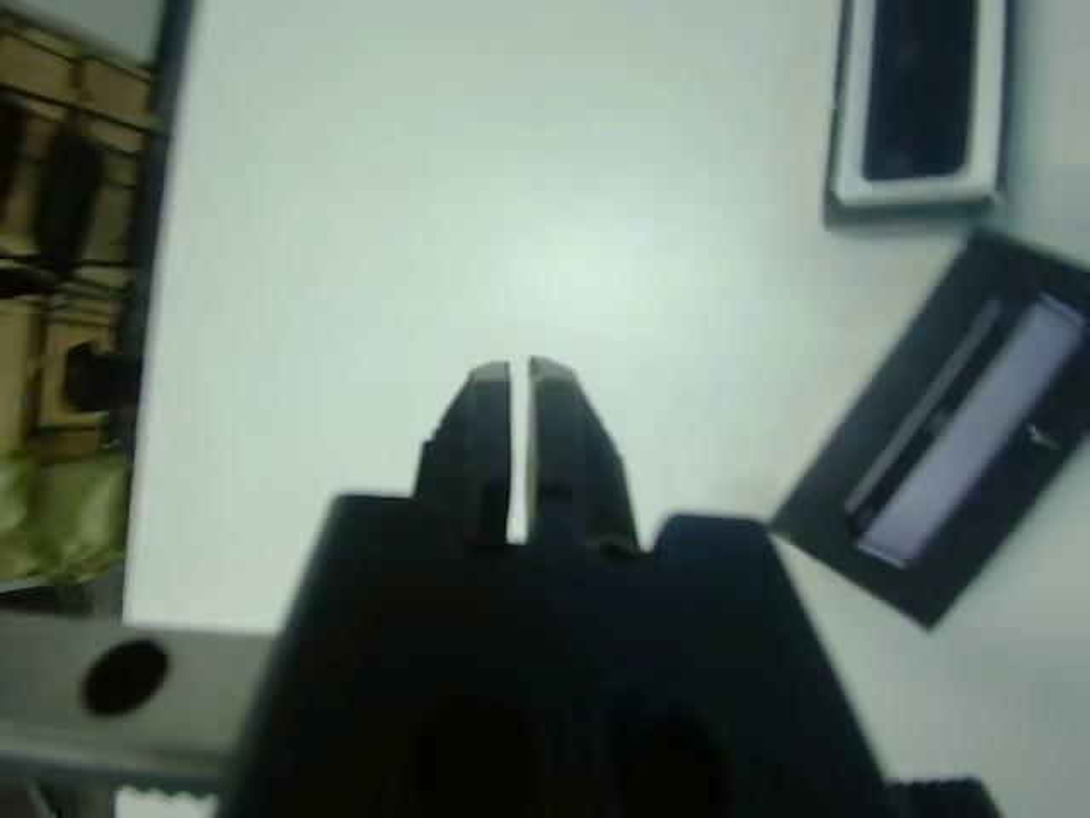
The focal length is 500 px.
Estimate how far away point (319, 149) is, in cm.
34.4
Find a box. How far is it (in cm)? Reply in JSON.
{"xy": [915, 186], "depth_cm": 15.4}
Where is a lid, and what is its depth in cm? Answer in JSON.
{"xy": [954, 443], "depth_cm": 14.6}
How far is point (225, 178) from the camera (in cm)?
40.8
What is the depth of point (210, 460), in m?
0.414
